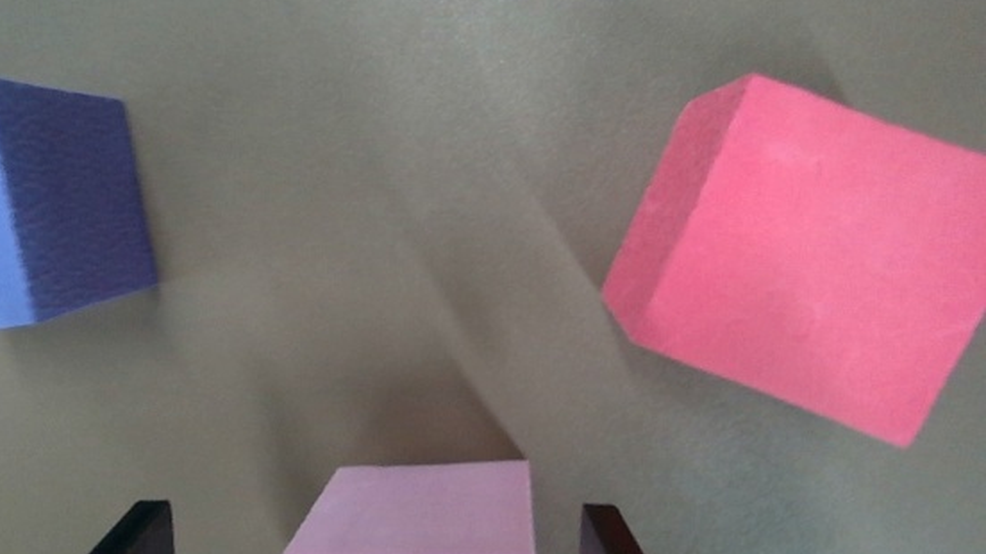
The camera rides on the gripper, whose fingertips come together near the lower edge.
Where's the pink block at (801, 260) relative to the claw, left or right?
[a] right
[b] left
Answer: a
